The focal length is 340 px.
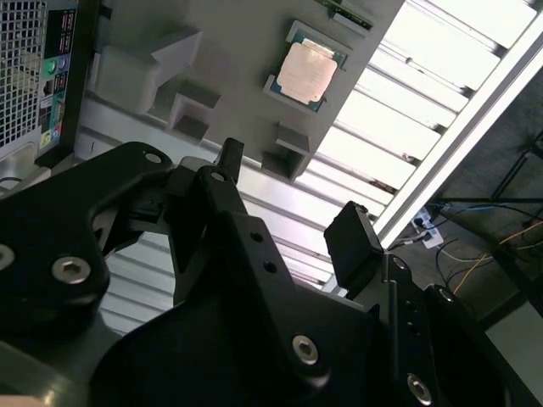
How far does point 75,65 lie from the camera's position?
0.296 metres

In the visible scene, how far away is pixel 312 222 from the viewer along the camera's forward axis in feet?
1.308

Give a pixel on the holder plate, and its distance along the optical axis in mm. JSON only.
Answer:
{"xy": [229, 50], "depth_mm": 295}

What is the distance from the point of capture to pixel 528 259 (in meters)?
1.441

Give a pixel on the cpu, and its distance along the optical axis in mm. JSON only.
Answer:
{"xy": [308, 72], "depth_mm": 288}

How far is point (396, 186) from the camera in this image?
1.204ft

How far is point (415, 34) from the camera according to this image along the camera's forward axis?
289 mm

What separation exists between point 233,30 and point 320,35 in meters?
0.074

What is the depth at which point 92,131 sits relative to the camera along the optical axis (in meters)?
0.347

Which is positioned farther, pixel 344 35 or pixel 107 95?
pixel 344 35

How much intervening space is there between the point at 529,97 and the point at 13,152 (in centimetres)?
138.4

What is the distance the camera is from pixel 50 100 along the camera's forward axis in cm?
28.9

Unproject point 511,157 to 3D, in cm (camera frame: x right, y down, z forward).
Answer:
(87.9, -16.3, 121.1)

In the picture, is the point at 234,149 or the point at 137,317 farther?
the point at 137,317

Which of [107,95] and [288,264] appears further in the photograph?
[288,264]

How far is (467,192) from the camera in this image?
129.1 centimetres

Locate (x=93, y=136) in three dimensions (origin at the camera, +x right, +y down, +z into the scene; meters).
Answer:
(-0.185, -0.068, 0.350)

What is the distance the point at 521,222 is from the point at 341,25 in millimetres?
1449

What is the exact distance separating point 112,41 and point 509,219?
1.530 m
